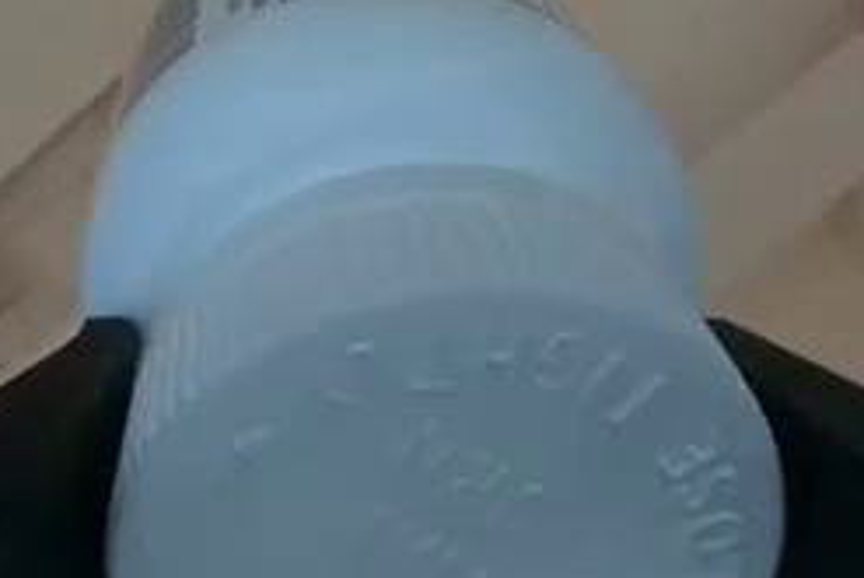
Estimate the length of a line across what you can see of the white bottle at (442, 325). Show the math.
Actual size: about 4.0 cm
Opposite edges: (147, 349), (694, 305)
Size in pixels = sqrt((694 - 147)^2 + (349 - 305)^2) = 549 px
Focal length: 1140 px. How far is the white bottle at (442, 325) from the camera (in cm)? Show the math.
Depth = focal length * actual size / size in pixels = 1140 * 4.0 / 549 = 8.3 cm
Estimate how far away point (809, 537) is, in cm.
8.3
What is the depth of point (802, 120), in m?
0.349
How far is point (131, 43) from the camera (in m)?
0.312
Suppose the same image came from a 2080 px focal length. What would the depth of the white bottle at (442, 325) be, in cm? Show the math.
Depth = focal length * actual size / size in pixels = 2080 * 4.0 / 549 = 15.2 cm
